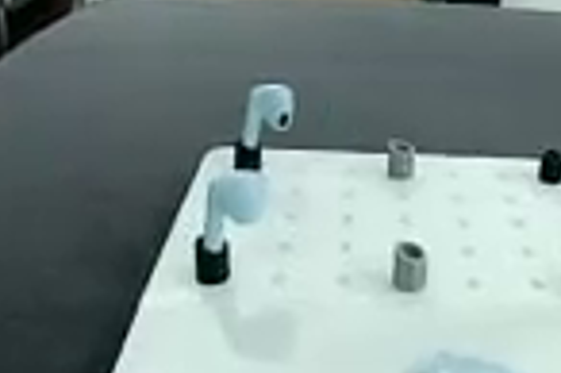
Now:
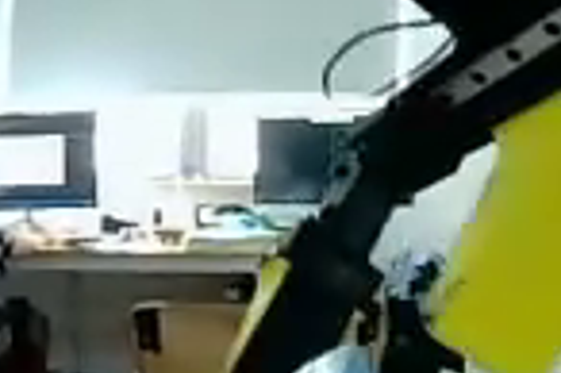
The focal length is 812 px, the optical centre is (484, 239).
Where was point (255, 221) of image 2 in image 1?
out of view
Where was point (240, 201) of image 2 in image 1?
out of view
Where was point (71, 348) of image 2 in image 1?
out of view
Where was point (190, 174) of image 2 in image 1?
out of view
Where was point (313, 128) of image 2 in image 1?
out of view
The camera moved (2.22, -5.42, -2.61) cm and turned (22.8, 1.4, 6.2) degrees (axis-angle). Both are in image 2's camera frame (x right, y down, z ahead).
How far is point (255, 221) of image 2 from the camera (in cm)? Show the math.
Same point in image 1: out of view, so can't triangulate
Estimated depth ≈ 254.5 cm
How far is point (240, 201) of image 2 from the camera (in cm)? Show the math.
Same point in image 1: out of view, so can't triangulate
Estimated depth ≈ 278.3 cm
